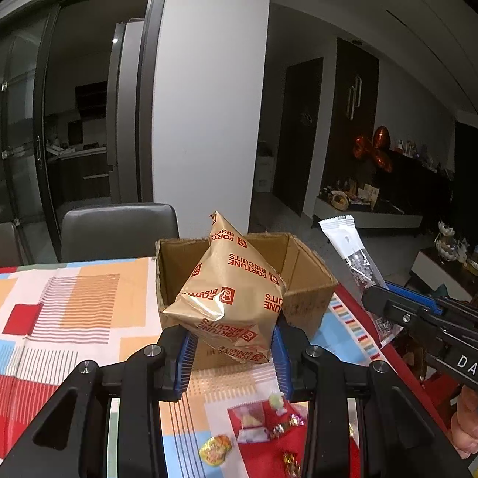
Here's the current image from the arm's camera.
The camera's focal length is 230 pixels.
<question>Need depth of the crinkly gold-and-red snack packet from the camera. Give it in cm. Tell me briefly.</question>
<answer>The crinkly gold-and-red snack packet sits about 9.1 cm away.</answer>
<question>Looking at the picture, what's the actual width of the crinkly gold-and-red snack packet (cm)? Tell me briefly.</question>
<answer>Somewhere near 4.4 cm.</answer>
<question>Now determine: the brown cardboard box or the colourful patchwork cloth seen at (99, 304), which is farther from the camera? Tell me briefly.</question>
<answer>The colourful patchwork cloth, I'd say.</answer>
